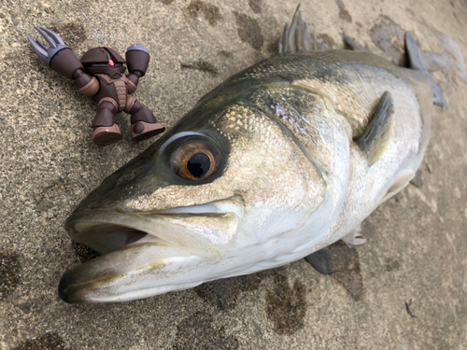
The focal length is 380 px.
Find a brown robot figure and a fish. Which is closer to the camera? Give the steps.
Brown robot figure: pixel (104, 84), depth ~ 30.3 cm
Fish: pixel (257, 172), depth ~ 24.3 cm
Compare the depths: 24.3 < 30.3
Closer: fish
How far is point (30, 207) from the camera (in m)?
0.286
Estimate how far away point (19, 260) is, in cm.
27.3
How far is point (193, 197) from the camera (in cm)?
22.6
